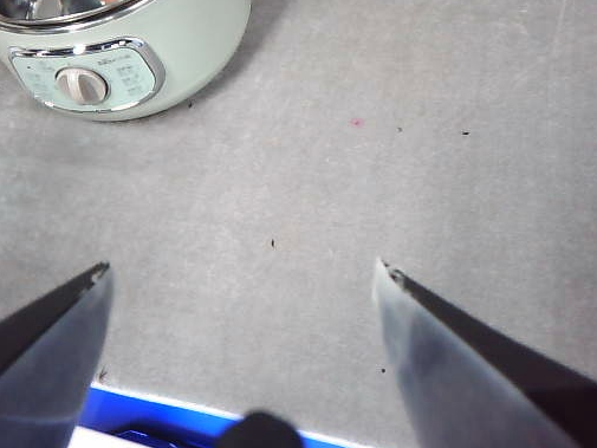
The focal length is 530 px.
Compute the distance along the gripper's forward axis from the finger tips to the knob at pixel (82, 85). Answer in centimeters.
Depth-wise, along the approach, the knob at pixel (82, 85) lies in front of the fingers by 31 cm.
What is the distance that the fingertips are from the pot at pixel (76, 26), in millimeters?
The pot at pixel (76, 26) is located 320 mm from the end effector's fingertips.
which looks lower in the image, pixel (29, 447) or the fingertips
In the image, pixel (29, 447) appears lower than the fingertips.
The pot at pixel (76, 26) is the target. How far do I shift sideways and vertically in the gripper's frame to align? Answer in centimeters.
To line the gripper up with the pot at pixel (76, 26) in its own frame, it should move 13 cm left and 3 cm up.
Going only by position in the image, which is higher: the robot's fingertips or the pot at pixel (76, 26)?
The pot at pixel (76, 26) is higher in the image.
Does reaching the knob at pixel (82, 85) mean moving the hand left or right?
For alignment with the knob at pixel (82, 85), the direction of travel is left.
